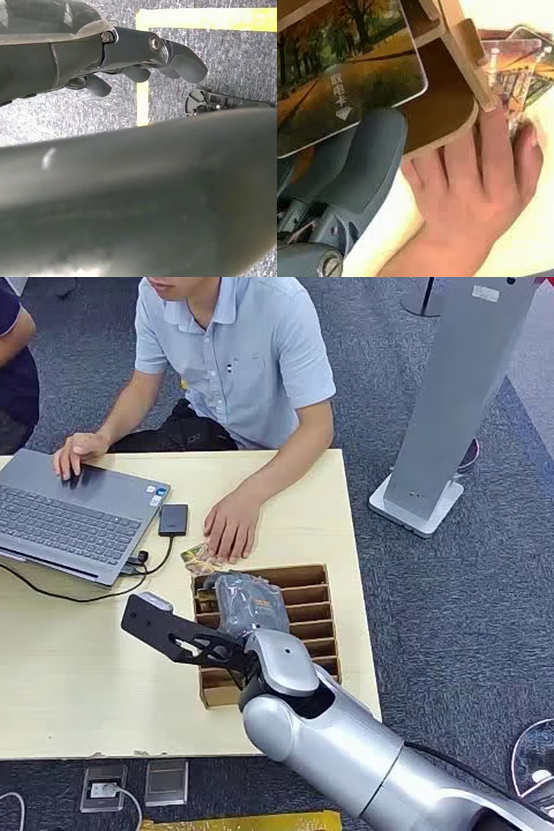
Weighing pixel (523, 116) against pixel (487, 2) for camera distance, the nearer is pixel (487, 2).
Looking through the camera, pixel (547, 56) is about 32.9 centimetres away.
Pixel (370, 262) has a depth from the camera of 48.1 centimetres.
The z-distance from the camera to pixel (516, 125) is 36.8 centimetres.
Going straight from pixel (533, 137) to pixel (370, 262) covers 20.7 centimetres.
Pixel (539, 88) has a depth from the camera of 34.6 centimetres.
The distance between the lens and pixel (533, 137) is 36.6 centimetres.
